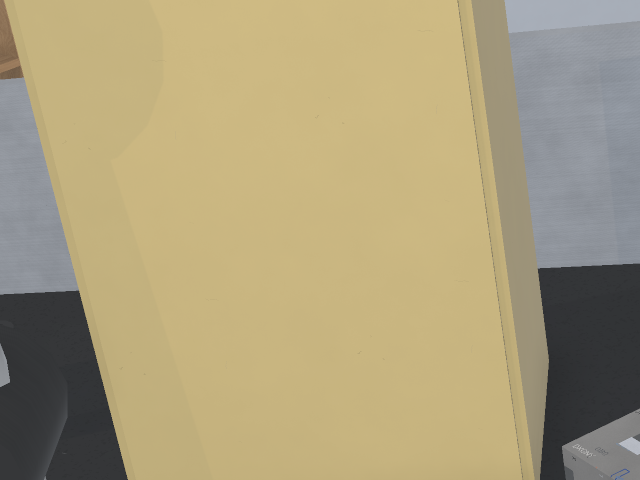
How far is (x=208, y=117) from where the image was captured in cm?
90.3

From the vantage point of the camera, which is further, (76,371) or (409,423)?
(76,371)

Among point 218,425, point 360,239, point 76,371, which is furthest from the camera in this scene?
point 76,371

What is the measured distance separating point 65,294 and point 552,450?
546 millimetres

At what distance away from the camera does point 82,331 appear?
1.329 metres

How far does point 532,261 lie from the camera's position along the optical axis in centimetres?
108.2

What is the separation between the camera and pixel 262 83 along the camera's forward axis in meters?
0.888

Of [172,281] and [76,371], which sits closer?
[172,281]

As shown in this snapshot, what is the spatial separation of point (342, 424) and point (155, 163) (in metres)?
0.206

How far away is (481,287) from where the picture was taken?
92.0 cm

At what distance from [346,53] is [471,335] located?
0.629ft

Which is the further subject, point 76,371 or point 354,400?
point 76,371

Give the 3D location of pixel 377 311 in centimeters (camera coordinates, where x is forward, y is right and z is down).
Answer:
(93.9, 3.5, 4.4)

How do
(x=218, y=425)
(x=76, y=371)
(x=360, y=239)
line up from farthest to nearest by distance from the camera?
(x=76, y=371), (x=218, y=425), (x=360, y=239)

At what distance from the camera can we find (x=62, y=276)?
179.4 centimetres

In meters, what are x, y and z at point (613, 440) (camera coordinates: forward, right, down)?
(0.898, 0.171, 0.117)

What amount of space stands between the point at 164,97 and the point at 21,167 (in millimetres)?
876

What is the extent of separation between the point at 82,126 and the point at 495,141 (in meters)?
0.246

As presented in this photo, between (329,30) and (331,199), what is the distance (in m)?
0.104

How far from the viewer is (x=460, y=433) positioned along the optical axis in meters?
0.966

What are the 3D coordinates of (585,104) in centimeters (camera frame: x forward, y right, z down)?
(155.6, 26.9, -13.7)

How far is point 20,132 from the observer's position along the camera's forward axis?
5.654ft

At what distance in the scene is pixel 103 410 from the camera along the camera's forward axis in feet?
3.916
